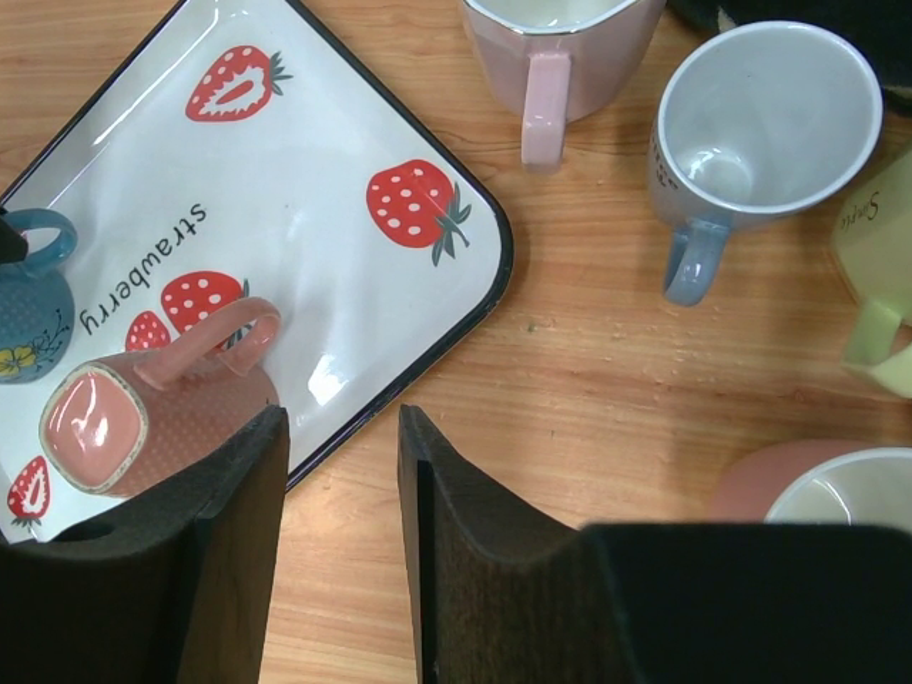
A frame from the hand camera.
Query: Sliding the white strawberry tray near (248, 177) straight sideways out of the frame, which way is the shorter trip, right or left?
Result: Left
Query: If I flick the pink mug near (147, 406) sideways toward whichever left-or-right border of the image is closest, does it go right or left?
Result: Left
